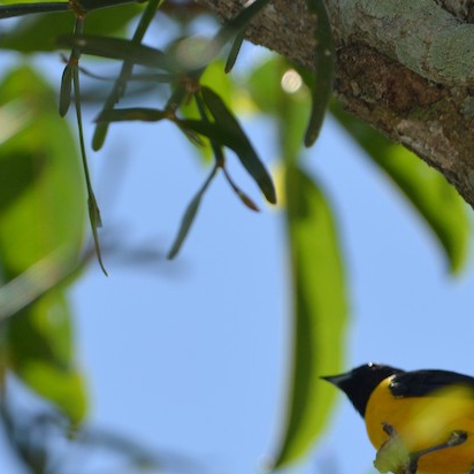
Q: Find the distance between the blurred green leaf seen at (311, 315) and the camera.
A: 28.7 inches.
